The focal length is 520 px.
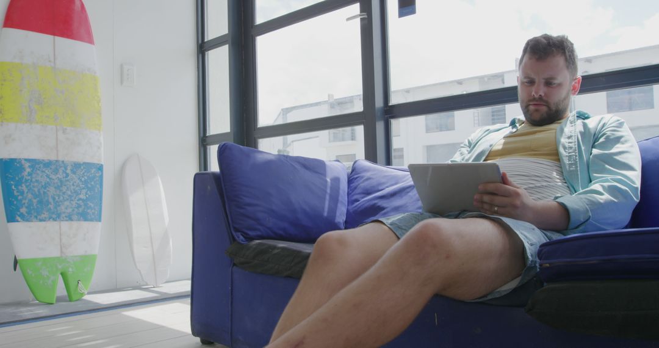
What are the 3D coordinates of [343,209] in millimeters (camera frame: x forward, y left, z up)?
(2064, -55, -140)

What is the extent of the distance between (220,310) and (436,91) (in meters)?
1.59

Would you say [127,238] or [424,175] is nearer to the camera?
[424,175]

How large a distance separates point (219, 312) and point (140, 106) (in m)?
2.28

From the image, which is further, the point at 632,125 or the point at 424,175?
the point at 632,125

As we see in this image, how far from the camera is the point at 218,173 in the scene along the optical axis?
194cm

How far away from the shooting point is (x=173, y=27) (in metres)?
3.97

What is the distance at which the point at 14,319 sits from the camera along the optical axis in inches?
97.0

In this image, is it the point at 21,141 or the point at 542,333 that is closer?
the point at 542,333

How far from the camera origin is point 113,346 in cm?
194

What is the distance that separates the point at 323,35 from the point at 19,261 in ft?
7.29

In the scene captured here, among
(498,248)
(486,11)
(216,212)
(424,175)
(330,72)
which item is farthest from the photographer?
(330,72)

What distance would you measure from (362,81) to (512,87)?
865 mm

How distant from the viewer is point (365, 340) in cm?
90

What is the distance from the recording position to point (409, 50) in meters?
2.86

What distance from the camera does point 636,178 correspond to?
1.27 meters

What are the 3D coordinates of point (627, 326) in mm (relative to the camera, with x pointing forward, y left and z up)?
(913, -527, -269)

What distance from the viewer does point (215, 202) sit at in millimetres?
1905

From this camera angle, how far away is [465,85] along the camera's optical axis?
8.61 ft

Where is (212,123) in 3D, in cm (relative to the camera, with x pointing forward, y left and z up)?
(411, 94, 41)

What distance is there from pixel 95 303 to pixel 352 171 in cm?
168

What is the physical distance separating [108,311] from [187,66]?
6.76 ft

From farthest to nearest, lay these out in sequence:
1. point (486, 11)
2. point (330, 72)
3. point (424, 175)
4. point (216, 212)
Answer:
point (330, 72) > point (486, 11) > point (216, 212) > point (424, 175)
